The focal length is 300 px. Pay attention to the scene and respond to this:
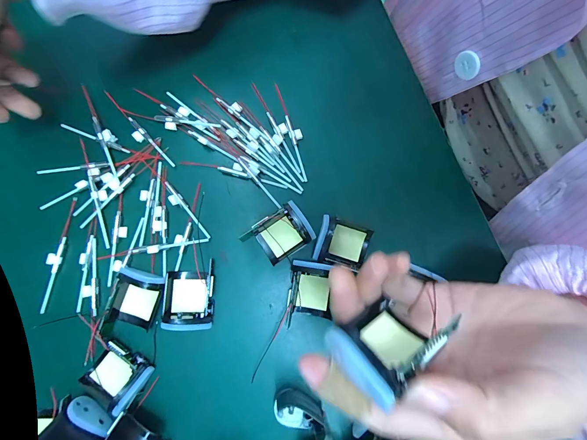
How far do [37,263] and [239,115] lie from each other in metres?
0.201

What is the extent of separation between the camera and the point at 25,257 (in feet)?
0.781

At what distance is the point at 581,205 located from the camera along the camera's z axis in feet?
0.593

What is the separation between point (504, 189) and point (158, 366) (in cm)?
33.5

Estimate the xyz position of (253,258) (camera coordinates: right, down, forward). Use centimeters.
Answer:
(-3.3, 3.2, 24.4)

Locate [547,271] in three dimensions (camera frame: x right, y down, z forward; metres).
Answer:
(0.142, 0.029, 0.168)

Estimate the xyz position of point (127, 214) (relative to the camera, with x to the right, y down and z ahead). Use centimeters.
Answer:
(-13.6, -0.5, 24.6)

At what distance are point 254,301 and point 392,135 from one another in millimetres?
182

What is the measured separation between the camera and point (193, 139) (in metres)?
0.257

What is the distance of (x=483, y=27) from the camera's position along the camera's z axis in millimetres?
196

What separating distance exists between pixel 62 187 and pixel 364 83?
0.892 feet

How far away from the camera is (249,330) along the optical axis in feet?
0.776

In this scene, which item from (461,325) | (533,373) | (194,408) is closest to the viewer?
(533,373)

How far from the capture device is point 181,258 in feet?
0.790

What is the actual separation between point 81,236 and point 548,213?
34.6 centimetres

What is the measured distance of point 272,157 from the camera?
0.254 meters

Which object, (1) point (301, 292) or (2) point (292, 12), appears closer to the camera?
(1) point (301, 292)

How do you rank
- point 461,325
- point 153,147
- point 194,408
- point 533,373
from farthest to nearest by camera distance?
1. point 153,147
2. point 194,408
3. point 461,325
4. point 533,373

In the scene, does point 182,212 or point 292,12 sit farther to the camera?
point 292,12

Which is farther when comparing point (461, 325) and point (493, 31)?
point (493, 31)

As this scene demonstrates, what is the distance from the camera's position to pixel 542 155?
207mm

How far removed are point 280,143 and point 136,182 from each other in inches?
4.86

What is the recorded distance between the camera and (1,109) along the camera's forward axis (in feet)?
0.720
